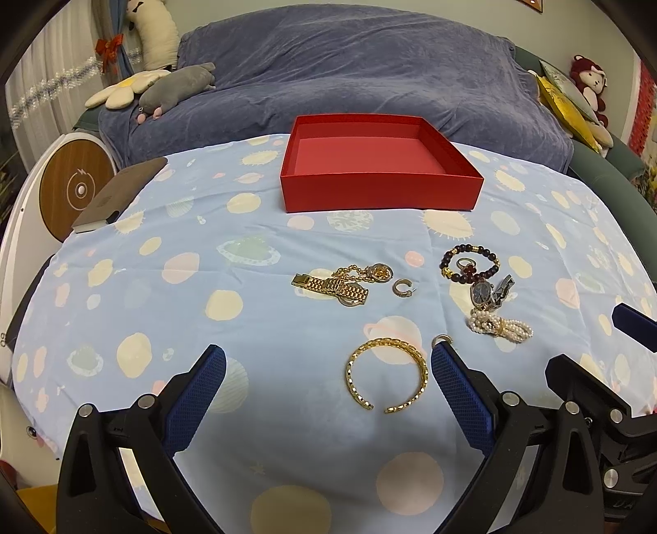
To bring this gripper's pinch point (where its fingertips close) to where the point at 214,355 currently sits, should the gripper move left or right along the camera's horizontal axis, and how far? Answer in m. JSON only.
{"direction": "left", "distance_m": 0.050}

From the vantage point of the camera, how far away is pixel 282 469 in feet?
0.424

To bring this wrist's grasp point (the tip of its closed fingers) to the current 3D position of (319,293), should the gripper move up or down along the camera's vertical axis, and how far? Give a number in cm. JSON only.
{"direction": "up", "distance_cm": 2.1}

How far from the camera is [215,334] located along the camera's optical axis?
192 millimetres

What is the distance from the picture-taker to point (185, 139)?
2.562 ft

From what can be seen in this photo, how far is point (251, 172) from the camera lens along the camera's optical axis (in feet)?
1.158

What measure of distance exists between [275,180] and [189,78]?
1.092m

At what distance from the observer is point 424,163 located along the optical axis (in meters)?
0.364

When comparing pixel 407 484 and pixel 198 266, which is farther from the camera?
pixel 198 266

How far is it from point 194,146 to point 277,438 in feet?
3.384

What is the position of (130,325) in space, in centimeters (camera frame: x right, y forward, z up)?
(-19.9, 19.3, -4.9)

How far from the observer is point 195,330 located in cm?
19.3

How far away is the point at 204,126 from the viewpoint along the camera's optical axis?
0.758m

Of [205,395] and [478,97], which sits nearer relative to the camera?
[205,395]

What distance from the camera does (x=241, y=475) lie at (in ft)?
0.407

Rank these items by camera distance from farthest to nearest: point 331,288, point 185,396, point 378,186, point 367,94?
1. point 367,94
2. point 378,186
3. point 331,288
4. point 185,396

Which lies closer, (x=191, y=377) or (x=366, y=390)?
(x=191, y=377)

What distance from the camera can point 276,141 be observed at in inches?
16.87

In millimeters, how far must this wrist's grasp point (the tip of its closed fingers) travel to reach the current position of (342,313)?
74

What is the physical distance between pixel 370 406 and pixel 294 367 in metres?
0.061

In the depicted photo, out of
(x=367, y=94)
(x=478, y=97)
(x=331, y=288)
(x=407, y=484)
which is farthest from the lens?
(x=478, y=97)

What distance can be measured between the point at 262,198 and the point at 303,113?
64.3cm

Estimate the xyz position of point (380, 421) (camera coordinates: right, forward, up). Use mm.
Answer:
(34, 150, -98)

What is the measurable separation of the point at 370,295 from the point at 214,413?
0.514 ft

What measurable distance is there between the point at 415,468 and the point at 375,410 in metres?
0.053

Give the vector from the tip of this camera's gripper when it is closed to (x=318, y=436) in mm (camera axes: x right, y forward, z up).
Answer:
(-8, 14, -71)

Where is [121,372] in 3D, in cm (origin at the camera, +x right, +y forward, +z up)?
(-19.2, 16.3, -8.8)
